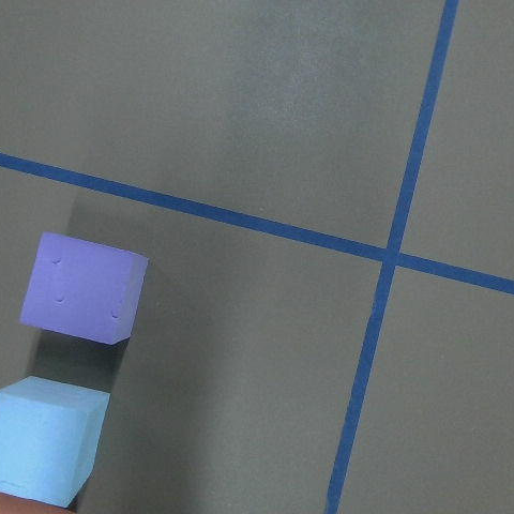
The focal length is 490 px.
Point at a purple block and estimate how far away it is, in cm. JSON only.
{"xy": [82, 288], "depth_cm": 31.4}
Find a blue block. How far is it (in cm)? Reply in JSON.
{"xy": [42, 439], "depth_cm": 30.7}
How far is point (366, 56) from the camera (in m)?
0.38
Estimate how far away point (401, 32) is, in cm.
38.2
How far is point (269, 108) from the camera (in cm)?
38.0
